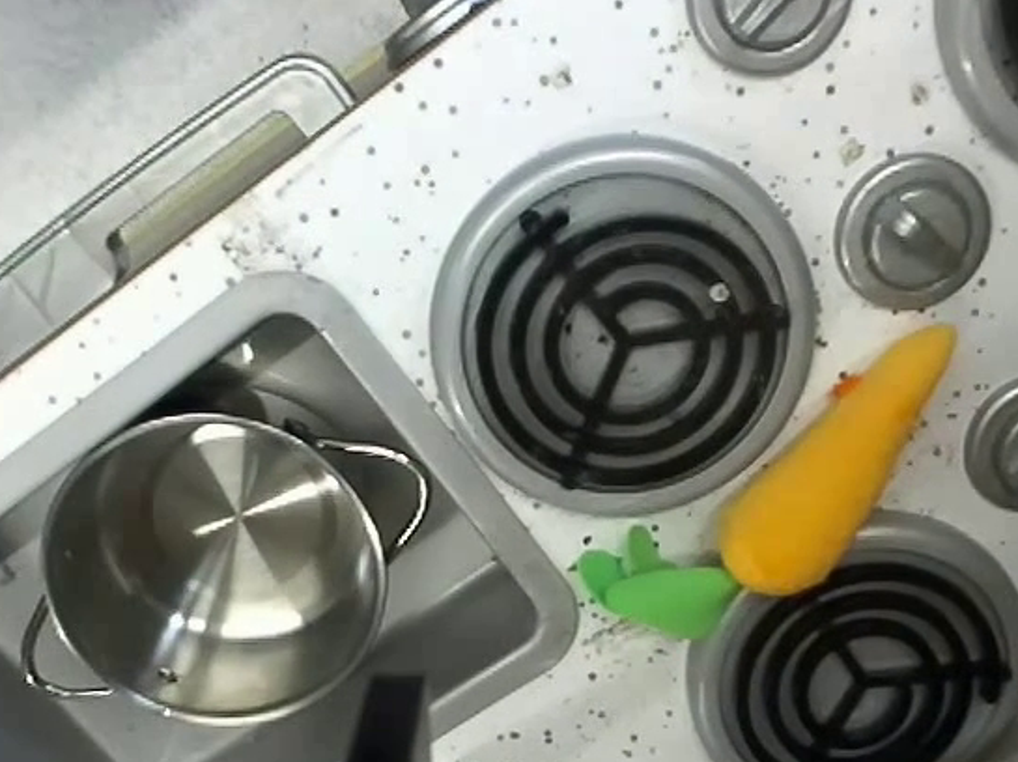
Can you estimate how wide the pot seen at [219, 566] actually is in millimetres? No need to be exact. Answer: 128
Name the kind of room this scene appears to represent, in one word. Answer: Kitchen
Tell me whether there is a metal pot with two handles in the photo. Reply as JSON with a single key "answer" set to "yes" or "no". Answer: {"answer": "yes"}
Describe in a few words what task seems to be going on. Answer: Moving items around a toy kitchen
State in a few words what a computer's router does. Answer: Directs data between networks
